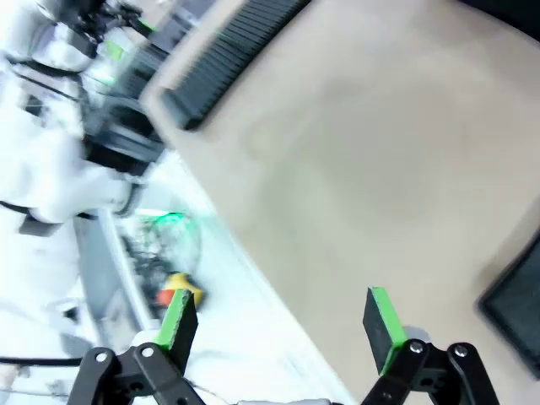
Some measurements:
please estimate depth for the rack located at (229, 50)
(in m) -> roughly 0.618m
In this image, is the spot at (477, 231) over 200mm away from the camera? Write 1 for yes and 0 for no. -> 1
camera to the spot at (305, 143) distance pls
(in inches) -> roughly 19.1in
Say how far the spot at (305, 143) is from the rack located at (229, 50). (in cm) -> roughly 32.3cm
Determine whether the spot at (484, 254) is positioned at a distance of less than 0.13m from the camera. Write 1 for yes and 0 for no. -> 0
